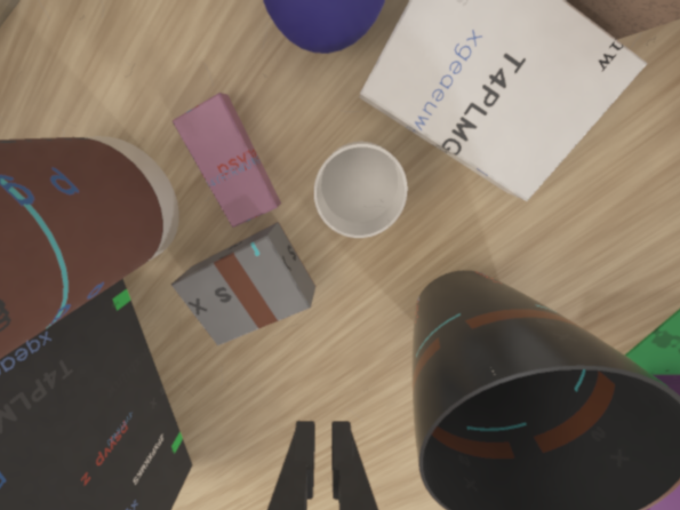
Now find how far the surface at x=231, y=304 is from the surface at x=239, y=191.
Approx. 2.1 inches.
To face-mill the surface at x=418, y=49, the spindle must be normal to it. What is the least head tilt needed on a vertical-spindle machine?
Approx. 0°.
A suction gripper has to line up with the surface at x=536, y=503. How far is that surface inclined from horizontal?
Approx. 86°.
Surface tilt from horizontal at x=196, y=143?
Approx. 0°.
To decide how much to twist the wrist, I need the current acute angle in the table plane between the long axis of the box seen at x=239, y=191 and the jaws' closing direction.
Approx. 66°.
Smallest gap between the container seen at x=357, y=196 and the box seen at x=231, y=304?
Approx. 1.0 inches.
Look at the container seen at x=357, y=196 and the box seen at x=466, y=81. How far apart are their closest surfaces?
Approx. 0.5 inches.
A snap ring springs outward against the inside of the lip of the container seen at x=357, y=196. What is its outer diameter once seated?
Approx. 1.4 inches.
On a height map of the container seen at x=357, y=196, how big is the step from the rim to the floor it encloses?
Approx. 0.8 inches.
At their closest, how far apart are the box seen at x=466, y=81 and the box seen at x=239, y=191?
Approx. 2.0 inches.
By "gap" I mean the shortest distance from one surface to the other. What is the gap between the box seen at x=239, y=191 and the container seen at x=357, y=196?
Approx. 0.8 inches.
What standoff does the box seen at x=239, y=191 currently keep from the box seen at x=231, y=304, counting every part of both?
Approx. 0.3 inches.
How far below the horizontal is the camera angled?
Approx. 68°.
